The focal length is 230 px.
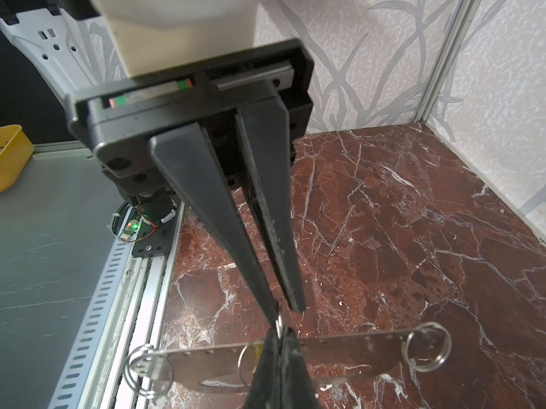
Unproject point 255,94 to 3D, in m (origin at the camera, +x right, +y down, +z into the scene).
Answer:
(-0.007, -0.041, 0.092)

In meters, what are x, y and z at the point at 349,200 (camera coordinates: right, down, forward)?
(0.173, -0.007, 0.521)

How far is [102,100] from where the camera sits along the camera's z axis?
8.7 centimetres

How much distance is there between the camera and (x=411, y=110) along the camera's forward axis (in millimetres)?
756

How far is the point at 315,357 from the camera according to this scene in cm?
10.4

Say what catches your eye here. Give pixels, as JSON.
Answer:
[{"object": "keys", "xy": [348, 348]}, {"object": "keyring", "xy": [280, 326]}]

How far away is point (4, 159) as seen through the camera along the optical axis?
1.929 feet

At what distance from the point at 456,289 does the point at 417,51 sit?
0.601 meters

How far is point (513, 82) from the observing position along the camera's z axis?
1.616ft

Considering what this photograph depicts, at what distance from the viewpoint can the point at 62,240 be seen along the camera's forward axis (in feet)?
1.603

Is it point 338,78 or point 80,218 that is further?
point 338,78

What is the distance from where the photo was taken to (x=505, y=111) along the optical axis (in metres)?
0.514

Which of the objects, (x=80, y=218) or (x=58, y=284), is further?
(x=80, y=218)

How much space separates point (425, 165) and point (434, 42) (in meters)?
0.326

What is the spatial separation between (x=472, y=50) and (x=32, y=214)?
112.6 centimetres

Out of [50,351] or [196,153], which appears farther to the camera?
[50,351]

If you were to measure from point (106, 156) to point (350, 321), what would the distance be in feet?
1.244

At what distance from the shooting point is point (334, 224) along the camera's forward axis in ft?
1.579
